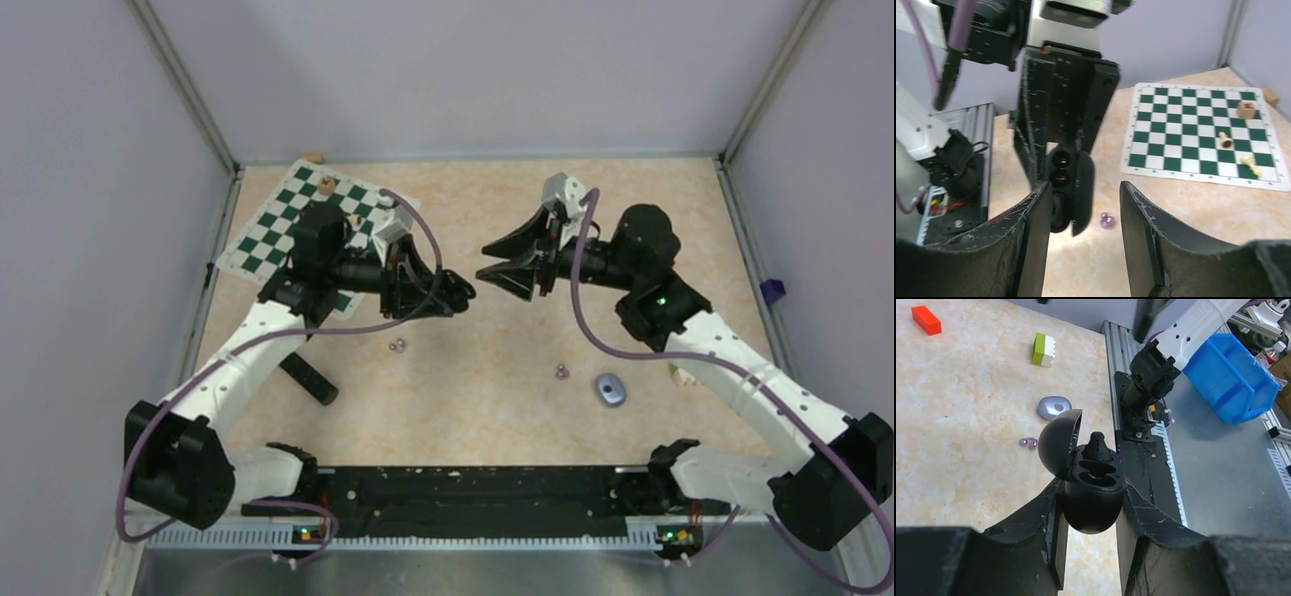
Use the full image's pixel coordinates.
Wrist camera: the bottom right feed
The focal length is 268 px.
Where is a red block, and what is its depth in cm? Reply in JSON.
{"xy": [926, 319], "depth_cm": 48.5}
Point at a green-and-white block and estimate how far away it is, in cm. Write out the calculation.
Location: (1043, 349)
Edges: (1033, 348), (1055, 351)
Apparent size = √((1055 − 1033)² + (351 − 348)²) = 22 px
Physical size ≈ 4.4 cm
Depth = focal length × physical size / apparent size = 268 × 4.4 / 22 = 53.6 cm
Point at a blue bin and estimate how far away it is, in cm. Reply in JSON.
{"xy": [1229, 376], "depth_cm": 66.0}
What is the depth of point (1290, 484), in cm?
68.0
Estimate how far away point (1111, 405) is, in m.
0.59
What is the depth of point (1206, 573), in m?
0.03
